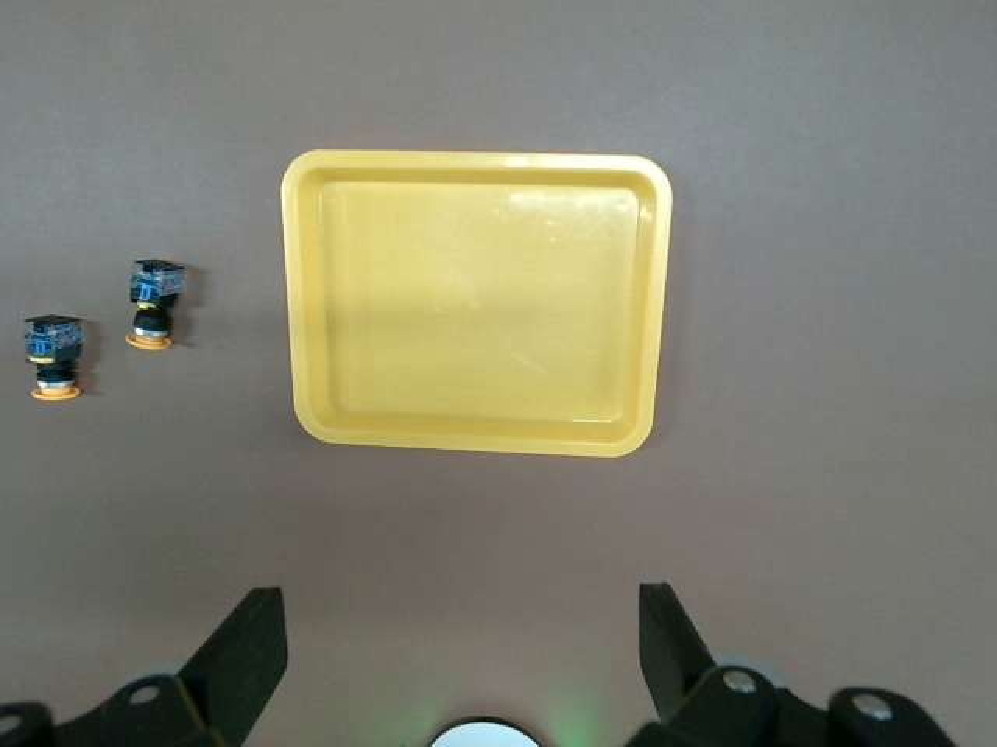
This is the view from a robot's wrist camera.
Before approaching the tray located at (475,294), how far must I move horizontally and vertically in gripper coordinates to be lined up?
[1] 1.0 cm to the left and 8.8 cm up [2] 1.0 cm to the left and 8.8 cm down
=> 1
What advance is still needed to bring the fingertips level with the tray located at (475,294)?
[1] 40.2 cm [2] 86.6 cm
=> 1
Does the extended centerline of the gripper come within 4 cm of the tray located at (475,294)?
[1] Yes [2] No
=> 2
